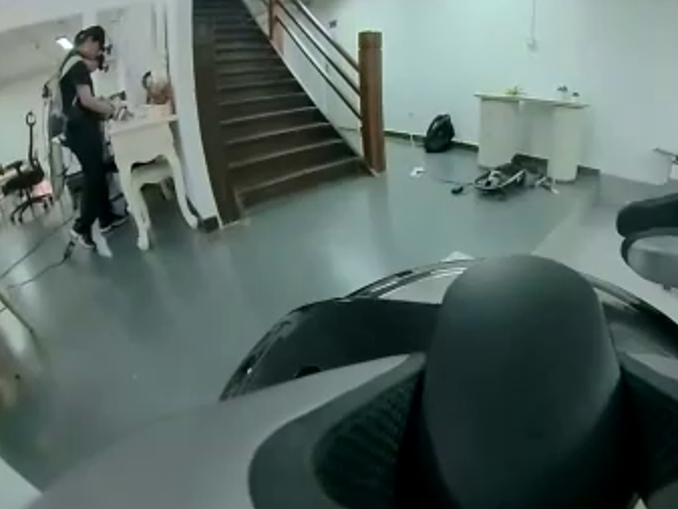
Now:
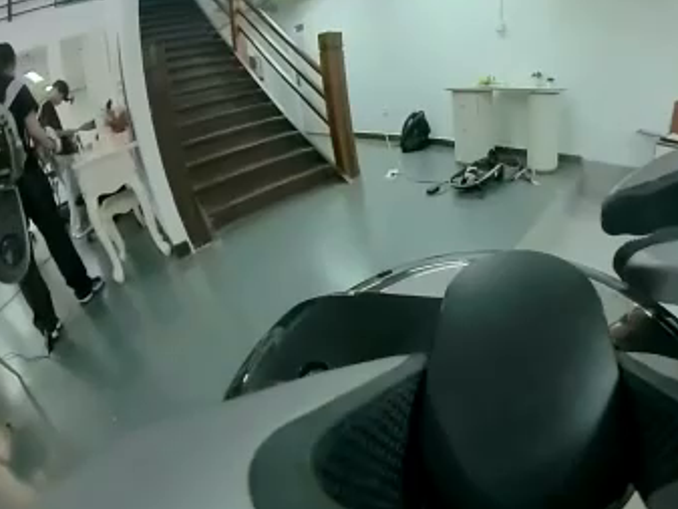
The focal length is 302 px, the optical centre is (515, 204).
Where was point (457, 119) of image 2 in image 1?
[483, 125]
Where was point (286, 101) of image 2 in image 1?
[319, 93]
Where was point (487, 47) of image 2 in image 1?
[518, 58]
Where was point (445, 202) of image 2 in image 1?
[468, 202]
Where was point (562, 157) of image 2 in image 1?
[581, 169]
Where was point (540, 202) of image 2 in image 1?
[558, 210]
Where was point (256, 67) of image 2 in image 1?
[291, 57]
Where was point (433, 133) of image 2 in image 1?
[457, 137]
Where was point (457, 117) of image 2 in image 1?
[483, 123]
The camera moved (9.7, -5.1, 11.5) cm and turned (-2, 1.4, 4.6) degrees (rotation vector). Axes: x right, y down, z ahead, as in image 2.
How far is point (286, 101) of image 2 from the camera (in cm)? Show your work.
Same point in image 1: (319, 93)
Lens distortion: too large to triangulate
Depth by eye ≈ 394.5 cm
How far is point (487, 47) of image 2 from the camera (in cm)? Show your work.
Same point in image 1: (518, 58)
Lens distortion: too large to triangulate
Depth by eye ≈ 291.2 cm
